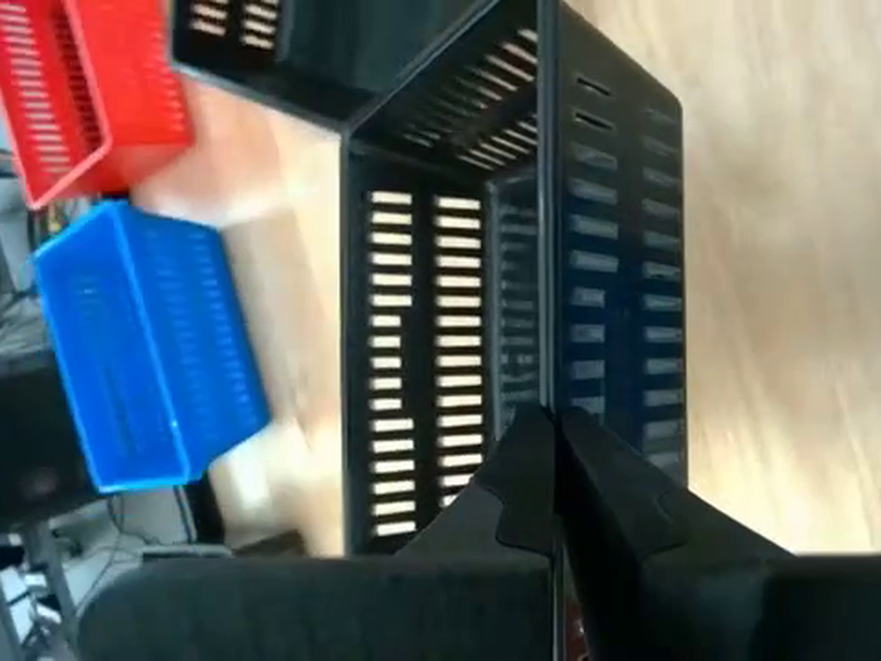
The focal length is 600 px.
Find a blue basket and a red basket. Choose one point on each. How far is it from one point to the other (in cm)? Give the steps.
Blue basket: at (199, 414), depth ≈ 32.1 cm
Red basket: at (68, 120), depth ≈ 38.8 cm
Offset in the image plane ≈ 22.1 cm
Depth offset = 38.8 - 32.1 = 6.7 cm
Distance = √(offset in the image plane² + depth offset²) = √(22.1² + 6.7²) = 23.1 cm
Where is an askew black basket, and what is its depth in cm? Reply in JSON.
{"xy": [514, 173], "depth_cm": 19.4}
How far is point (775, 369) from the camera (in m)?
0.20
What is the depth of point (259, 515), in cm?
38.5
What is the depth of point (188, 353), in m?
0.32
